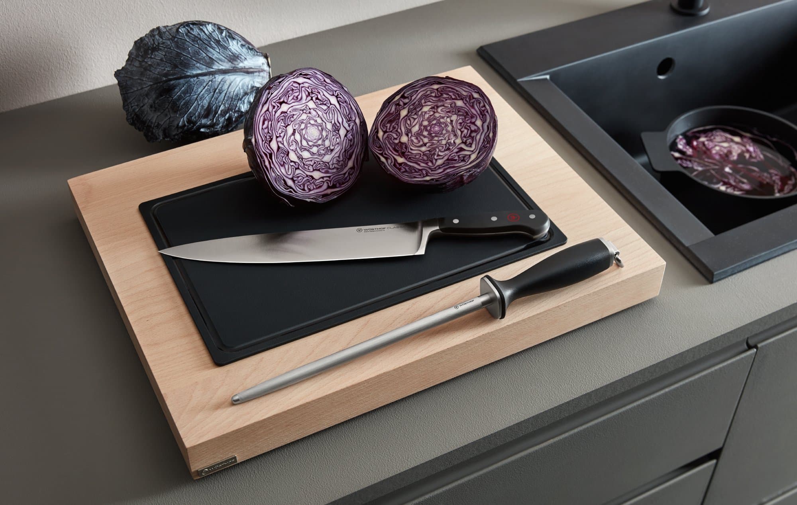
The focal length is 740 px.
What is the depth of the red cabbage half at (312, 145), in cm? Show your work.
Opposite edges: (304, 68), (304, 202)
Physical size ~ 14.4 cm
Apparent size = 202 - 68 = 134 px
Distance from the camera = focal length * physical size / apparent size = 740 * 14.4 / 134 = 79.5 cm
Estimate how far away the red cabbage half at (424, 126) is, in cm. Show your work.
Opposite edges: (368, 134), (497, 134)
Physical size ~ 13.9 cm
Apparent size = 497 - 368 = 129 px
Distance from the camera = focal length * physical size / apparent size = 740 * 13.9 / 129 = 79.7 cm
